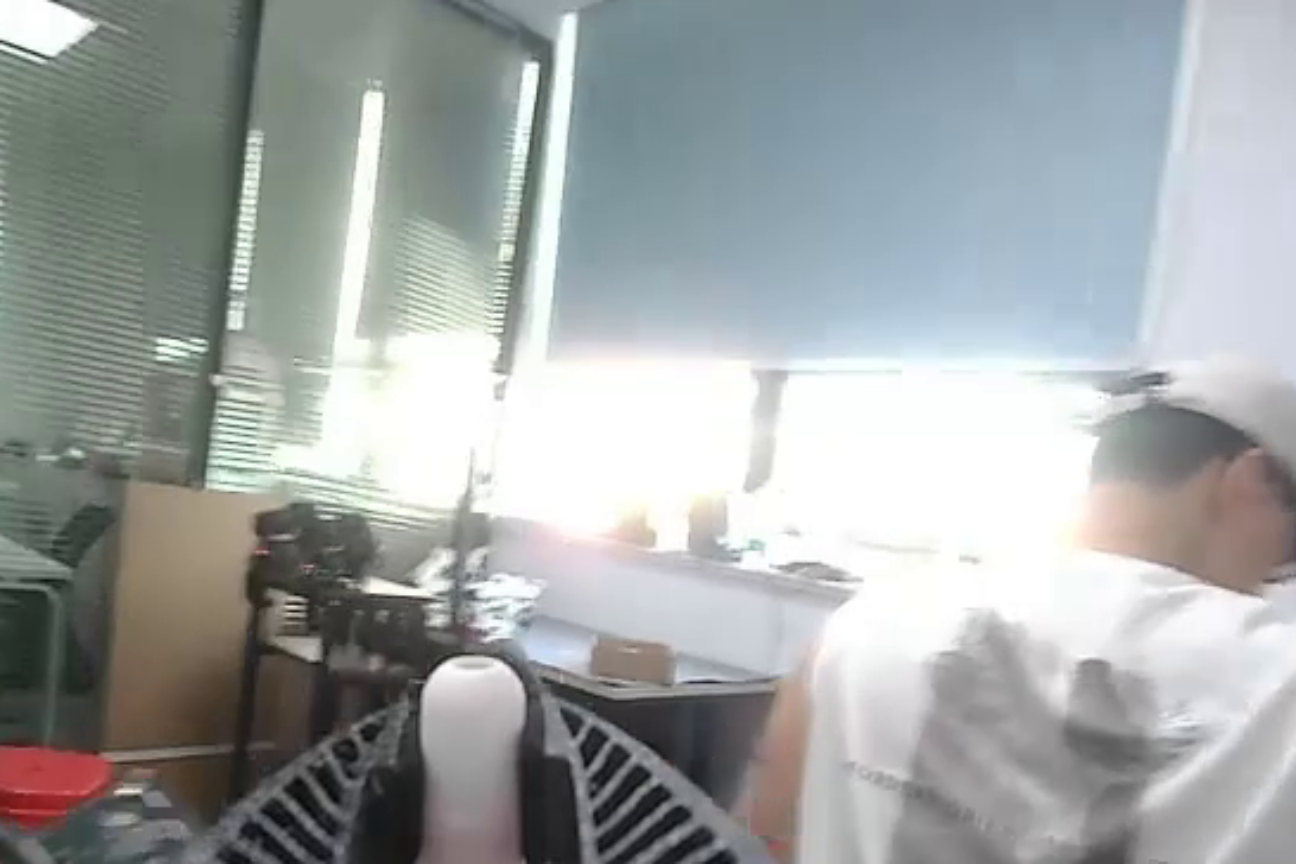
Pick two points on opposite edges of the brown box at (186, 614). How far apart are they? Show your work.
Physical size ~ 53.4 cm
Edges: (169, 746), (203, 490)
Size in pixels = sqrt((203 - 169)**2 + (746 - 490)**2) = 258 px
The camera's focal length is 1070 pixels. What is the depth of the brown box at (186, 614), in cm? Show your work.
Distance from the camera = focal length * physical size / size in pixels = 1070 * 53.4 / 258 = 221.5 cm
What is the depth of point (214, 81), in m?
2.344
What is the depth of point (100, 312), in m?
2.320
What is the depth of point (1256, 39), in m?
1.482
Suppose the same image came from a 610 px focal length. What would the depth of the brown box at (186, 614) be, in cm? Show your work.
Distance from the camera = focal length * physical size / size in pixels = 610 * 53.4 / 258 = 126.3 cm
